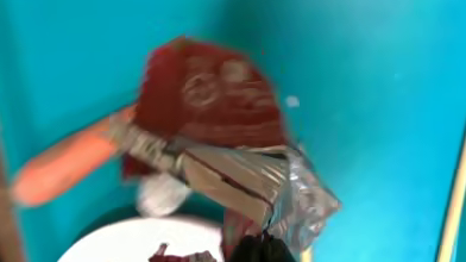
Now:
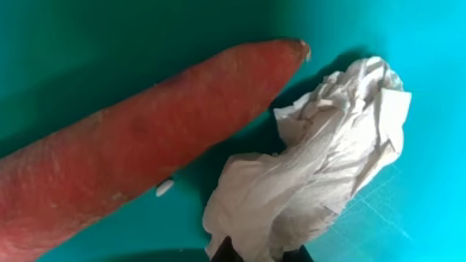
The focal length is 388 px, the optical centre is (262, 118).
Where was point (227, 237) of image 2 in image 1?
on the gripper
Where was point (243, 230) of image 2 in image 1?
moved
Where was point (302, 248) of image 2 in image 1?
on the gripper
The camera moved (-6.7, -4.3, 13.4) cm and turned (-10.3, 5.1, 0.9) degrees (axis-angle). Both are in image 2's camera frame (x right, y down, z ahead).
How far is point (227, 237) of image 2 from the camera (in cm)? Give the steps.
Same point in image 1: it moves with the camera, so can't triangulate
Depth by eye ≈ 8.8 cm
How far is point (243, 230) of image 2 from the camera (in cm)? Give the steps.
Same point in image 1: it moved, so can't triangulate
Depth by eye ≈ 8.5 cm
